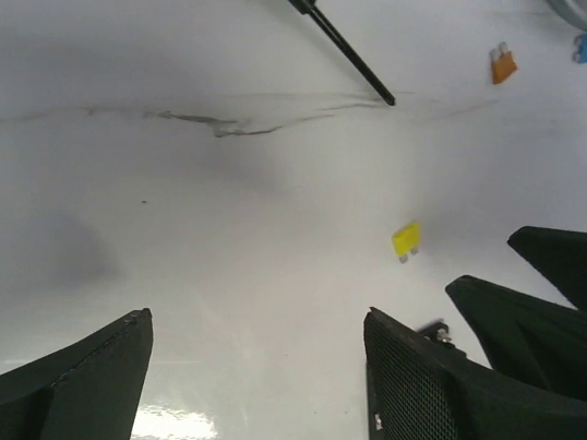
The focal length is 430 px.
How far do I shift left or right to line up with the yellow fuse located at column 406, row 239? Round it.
9 cm right.
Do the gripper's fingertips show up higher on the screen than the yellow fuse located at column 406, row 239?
No.
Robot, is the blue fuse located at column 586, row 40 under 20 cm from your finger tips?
No.
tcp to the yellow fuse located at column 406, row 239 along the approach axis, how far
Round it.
9 cm.
